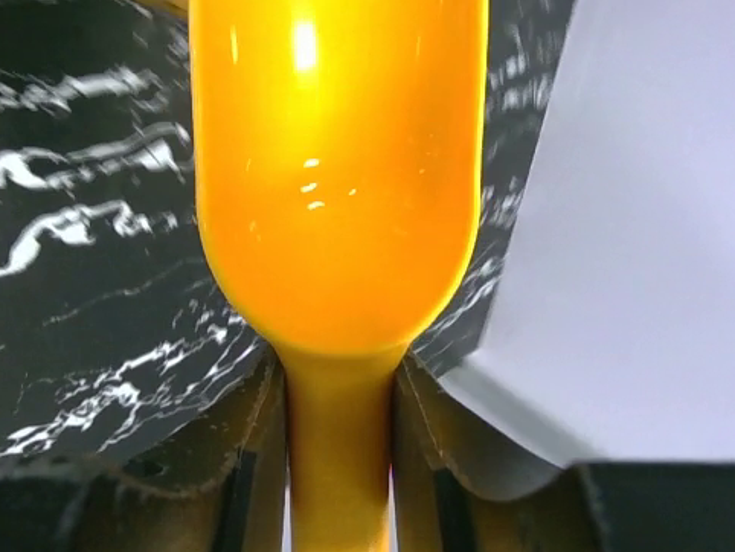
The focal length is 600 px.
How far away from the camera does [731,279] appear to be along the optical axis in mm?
578

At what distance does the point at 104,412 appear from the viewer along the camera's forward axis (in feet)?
1.32

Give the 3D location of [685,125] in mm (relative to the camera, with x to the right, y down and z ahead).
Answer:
(293, -139, 557)

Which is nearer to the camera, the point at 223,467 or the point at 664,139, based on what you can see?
the point at 223,467

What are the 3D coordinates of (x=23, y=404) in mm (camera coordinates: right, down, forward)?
(-208, 78, 352)

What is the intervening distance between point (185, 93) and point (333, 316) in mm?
259

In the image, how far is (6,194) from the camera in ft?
0.94

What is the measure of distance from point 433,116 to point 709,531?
91 mm

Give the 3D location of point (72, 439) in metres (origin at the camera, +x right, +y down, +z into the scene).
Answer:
(-0.199, 0.111, 0.394)

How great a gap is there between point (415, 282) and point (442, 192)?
0.060 feet

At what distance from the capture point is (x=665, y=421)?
2.252 feet

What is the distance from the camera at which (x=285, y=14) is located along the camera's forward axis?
0.338ft

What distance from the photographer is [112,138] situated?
0.31 metres

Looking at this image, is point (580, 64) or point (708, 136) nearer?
point (708, 136)

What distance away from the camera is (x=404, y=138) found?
0.11m

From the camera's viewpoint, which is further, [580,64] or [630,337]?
[630,337]

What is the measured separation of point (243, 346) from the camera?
1.559ft

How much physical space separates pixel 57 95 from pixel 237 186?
0.723 feet

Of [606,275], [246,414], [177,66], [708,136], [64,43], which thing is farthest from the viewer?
[606,275]

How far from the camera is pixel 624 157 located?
2.001ft

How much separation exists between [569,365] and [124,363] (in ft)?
1.82

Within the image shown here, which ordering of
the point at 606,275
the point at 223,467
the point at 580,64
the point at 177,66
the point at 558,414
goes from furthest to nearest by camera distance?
the point at 558,414, the point at 606,275, the point at 580,64, the point at 177,66, the point at 223,467

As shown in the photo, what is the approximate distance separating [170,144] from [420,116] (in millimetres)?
262
